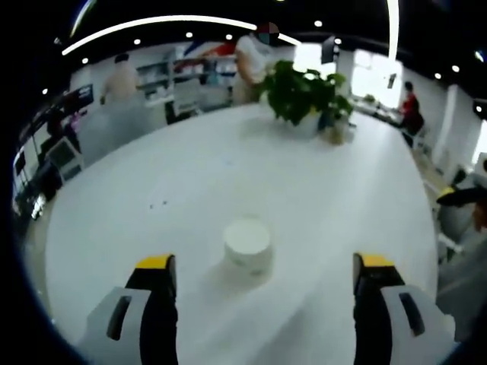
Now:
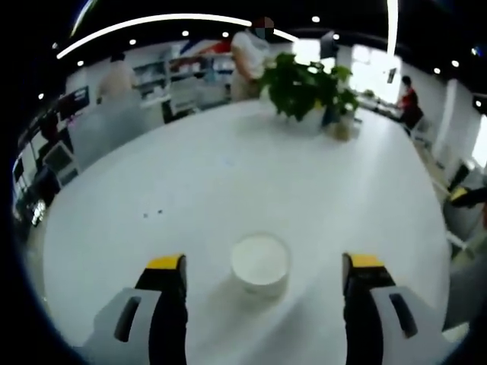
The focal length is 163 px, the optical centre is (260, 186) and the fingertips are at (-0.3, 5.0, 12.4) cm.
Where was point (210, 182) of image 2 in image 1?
[210, 179]
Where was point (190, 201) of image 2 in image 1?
[190, 197]
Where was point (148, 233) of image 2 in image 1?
[148, 227]
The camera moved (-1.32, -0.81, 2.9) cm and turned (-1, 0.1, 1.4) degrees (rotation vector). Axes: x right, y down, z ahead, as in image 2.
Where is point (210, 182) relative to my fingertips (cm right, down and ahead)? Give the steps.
Match in image 1: (210, 179)
Lens distortion: small
Without the rotation = (210, 179) rotated by (1, -0.1, -1.4) degrees = (209, 177)
Parallax in y = 177 - 182 = -5 px, too small to triangulate
Depth by eye ≈ 33.4 cm
Right of the camera ≈ -10.6 cm
Down from the camera ≈ -1.0 cm
From the fingertips = (right, down, depth) - fingertips = (-10.6, -1.0, 33.4) - (-0.3, 5.0, 12.4) = (-10.3, -6.0, 21.0) cm
Between the fingers? no
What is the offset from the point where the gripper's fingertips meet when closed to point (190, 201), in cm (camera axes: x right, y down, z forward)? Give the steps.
Match in image 1: (190, 197)
Lens distortion: small
Without the rotation = (190, 197) rotated by (1, -0.1, -1.4) degrees = (190, 196)
Parallax in y = 196 - 201 = -5 px, too small to triangulate
Depth by eye ≈ 28.9 cm
Right of the camera ≈ -13.3 cm
Down from the camera ≈ 2.7 cm
From the fingertips = (right, down, depth) - fingertips = (-13.3, 2.7, 28.9) - (-0.3, 5.0, 12.4) = (-13.0, -2.3, 16.5) cm
Between the fingers? no
